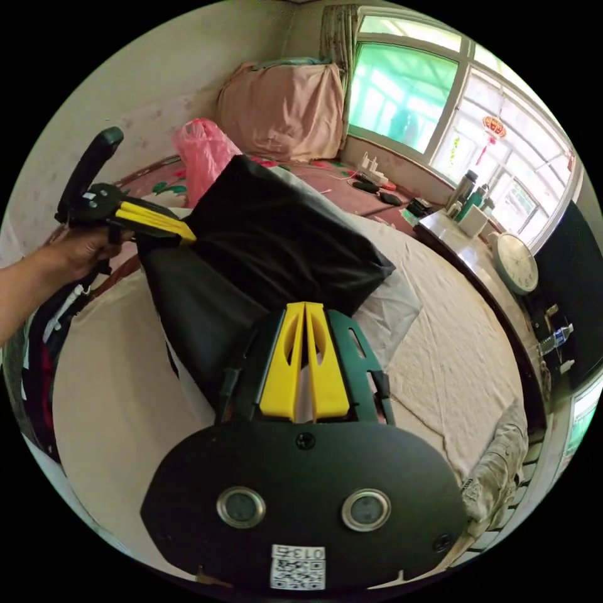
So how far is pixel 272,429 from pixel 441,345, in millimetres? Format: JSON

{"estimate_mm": 385}

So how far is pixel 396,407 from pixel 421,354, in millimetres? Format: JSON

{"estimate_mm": 113}

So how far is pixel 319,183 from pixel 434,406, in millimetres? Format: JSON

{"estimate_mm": 995}

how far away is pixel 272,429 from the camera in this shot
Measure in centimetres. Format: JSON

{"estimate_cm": 4.7}

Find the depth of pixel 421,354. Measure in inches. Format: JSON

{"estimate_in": 10.7}

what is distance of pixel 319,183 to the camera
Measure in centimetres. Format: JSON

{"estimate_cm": 78.2}

